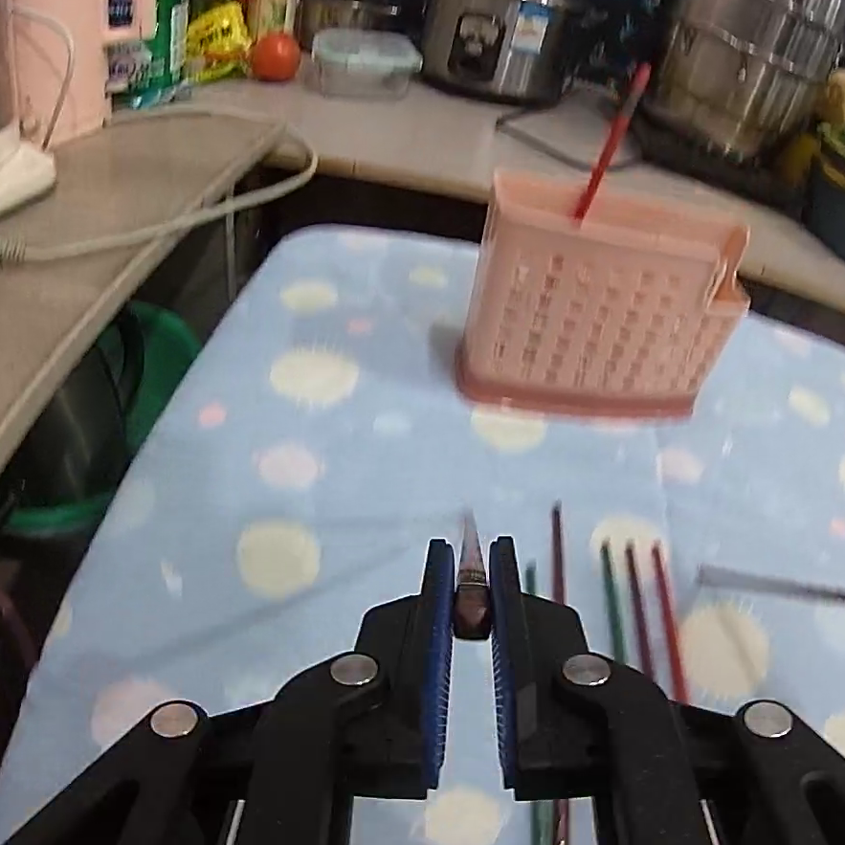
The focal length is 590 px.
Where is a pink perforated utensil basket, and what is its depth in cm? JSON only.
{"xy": [610, 314], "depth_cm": 36.0}
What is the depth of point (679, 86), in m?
0.717
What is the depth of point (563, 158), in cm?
69.7
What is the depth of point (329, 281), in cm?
48.1
